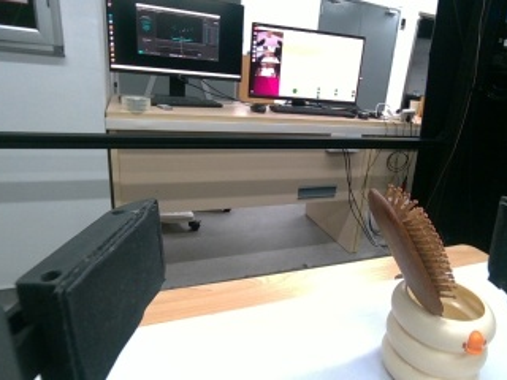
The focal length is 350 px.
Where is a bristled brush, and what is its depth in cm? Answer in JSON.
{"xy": [412, 239], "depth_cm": 30.0}
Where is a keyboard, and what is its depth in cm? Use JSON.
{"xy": [205, 105], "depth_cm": 157.7}
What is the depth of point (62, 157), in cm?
121.0
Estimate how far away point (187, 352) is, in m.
0.386
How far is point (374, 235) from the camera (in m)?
2.011
